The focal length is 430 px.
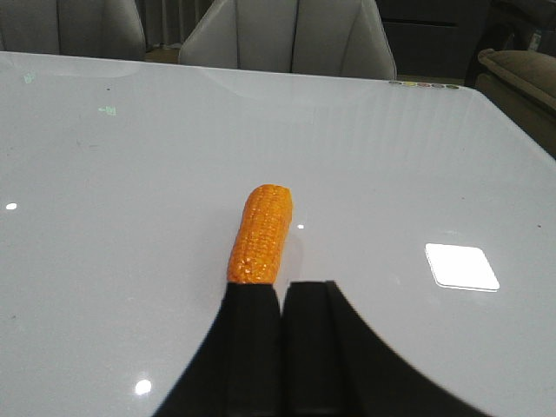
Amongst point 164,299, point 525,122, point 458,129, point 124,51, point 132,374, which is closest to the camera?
point 132,374

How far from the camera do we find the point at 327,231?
417 millimetres

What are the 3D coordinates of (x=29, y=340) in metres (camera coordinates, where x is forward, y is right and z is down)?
(0.290, -0.165, 0.095)

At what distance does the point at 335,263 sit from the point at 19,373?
24.5 centimetres

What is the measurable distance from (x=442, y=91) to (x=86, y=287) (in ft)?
2.42

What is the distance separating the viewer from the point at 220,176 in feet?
1.62

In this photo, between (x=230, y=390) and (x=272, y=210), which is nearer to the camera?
(x=230, y=390)

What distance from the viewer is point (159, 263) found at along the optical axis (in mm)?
362

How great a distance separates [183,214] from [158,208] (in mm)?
28

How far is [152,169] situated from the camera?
0.50 m

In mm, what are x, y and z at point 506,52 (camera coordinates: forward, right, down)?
(1531, 818, -517)

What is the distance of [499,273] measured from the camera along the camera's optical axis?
38.2 cm

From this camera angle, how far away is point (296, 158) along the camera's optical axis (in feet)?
1.79

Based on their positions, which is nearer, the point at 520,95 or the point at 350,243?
the point at 350,243

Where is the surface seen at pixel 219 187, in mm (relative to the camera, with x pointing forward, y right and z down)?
(474, -62, -12)

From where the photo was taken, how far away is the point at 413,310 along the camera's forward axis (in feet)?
1.10

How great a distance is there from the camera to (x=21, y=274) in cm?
34.1

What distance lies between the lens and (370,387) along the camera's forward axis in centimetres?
7.5

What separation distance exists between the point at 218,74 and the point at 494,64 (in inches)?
45.64

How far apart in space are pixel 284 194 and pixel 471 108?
1.728ft

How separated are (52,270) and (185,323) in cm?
12.4

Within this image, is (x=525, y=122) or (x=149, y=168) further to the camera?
(x=525, y=122)

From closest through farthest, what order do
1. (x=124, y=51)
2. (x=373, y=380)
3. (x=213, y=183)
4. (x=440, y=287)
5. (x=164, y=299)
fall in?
1. (x=373, y=380)
2. (x=164, y=299)
3. (x=440, y=287)
4. (x=213, y=183)
5. (x=124, y=51)
